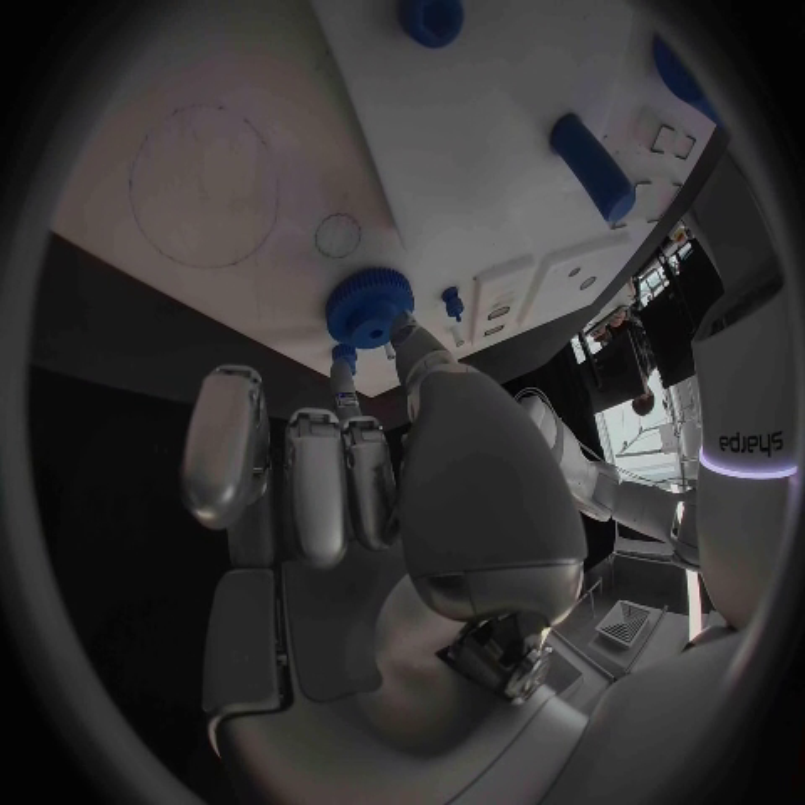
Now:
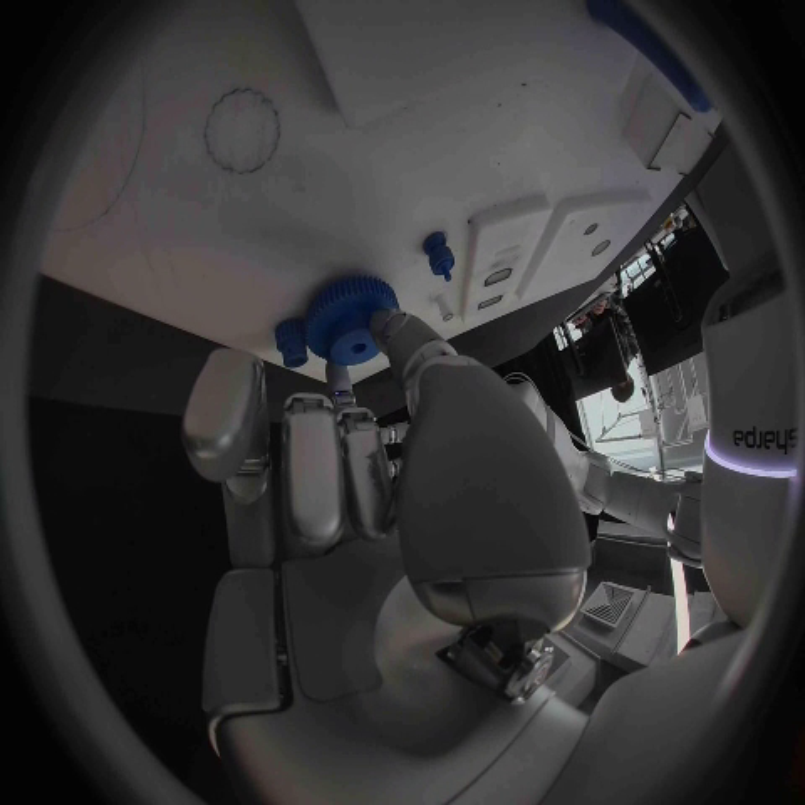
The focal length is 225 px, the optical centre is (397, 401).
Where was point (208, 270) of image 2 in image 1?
[299, 313]
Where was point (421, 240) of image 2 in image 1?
[441, 292]
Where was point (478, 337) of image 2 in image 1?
[491, 358]
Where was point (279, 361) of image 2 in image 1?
[331, 373]
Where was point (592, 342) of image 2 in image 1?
[611, 355]
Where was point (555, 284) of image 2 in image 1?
[554, 311]
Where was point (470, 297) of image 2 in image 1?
[477, 328]
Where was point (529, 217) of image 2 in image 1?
[518, 272]
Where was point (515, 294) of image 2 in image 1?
[516, 322]
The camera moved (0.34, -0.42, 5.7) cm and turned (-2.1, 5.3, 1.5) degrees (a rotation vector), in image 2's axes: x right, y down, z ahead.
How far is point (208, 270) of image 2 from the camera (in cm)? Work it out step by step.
Same point in image 1: (299, 313)
Lens distortion: too large to triangulate
Depth by eye ≈ 7.0 cm
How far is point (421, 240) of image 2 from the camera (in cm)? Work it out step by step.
Same point in image 1: (441, 292)
Lens distortion: too large to triangulate
Depth by eye ≈ 11.1 cm
